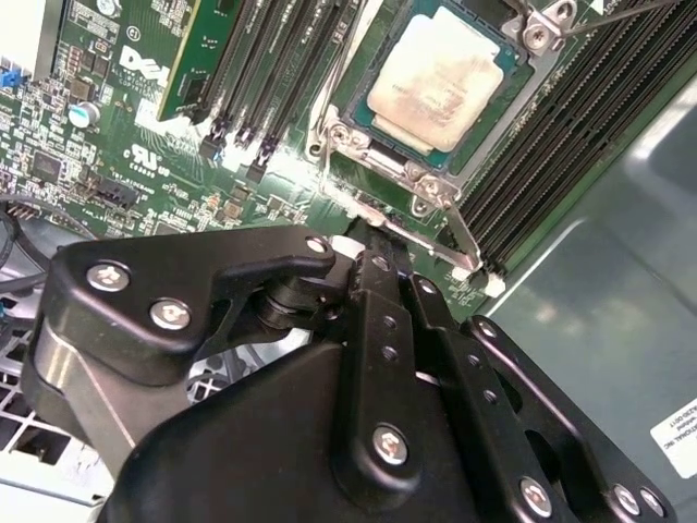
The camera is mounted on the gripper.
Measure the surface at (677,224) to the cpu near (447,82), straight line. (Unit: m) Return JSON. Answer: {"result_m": 0.100}
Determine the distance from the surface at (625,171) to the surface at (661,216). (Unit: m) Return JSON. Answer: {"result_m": 0.033}
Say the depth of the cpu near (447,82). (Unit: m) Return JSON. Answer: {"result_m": 0.167}
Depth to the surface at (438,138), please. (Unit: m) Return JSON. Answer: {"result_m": 0.179}
